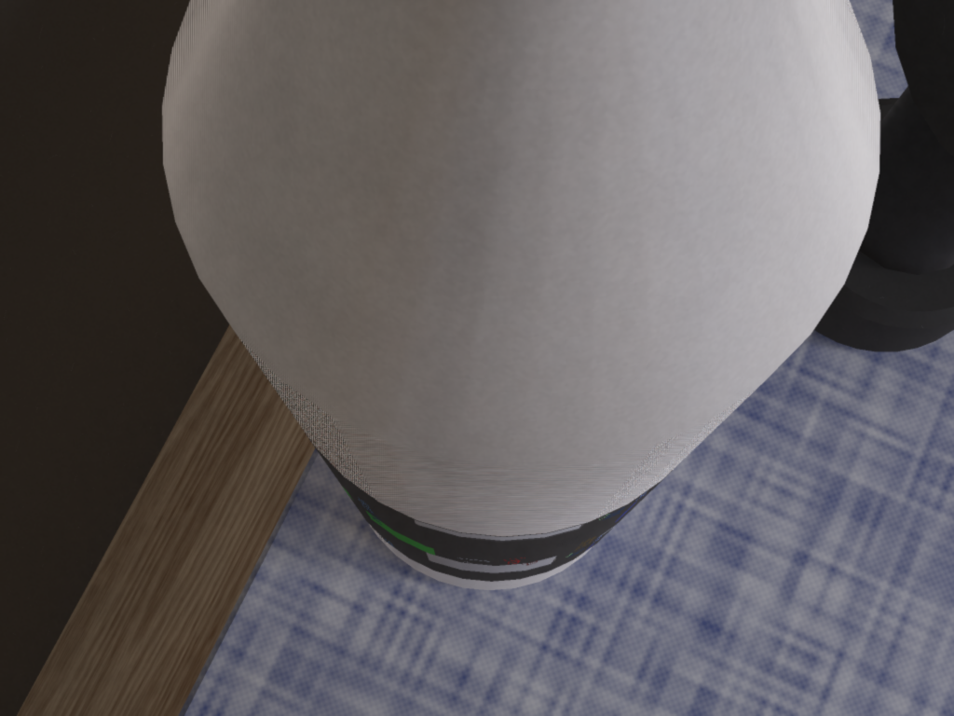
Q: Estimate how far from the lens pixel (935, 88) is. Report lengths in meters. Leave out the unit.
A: 0.263
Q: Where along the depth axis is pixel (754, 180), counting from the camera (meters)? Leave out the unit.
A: 0.117
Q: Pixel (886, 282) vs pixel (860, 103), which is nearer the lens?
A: pixel (860, 103)
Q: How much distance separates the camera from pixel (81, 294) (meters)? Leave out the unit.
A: 0.719
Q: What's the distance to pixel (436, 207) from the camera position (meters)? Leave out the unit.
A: 0.111
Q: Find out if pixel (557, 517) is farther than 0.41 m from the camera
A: no
